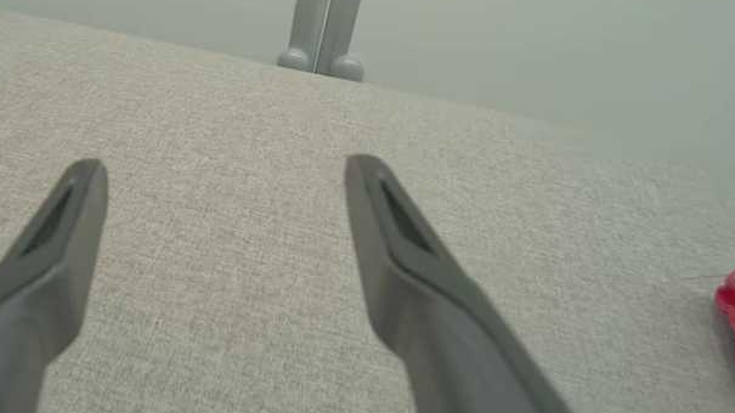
Query: Depth check: which is nearer the camera, point (496, 35) or point (448, 136)?
A: point (496, 35)
B: point (448, 136)
Result: B
Query: Depth check: which is nearer the camera, point (640, 406) or point (22, 350)?
A: point (22, 350)
B: point (640, 406)
Result: A
Query: Depth check: which is nearer the camera, point (431, 315) or point (501, 126)?
A: point (501, 126)
B: point (431, 315)
Result: B
Query: distance camera point (485, 373)
A: 0.075 metres
B: 0.046 metres
C: 0.028 metres
Result: A
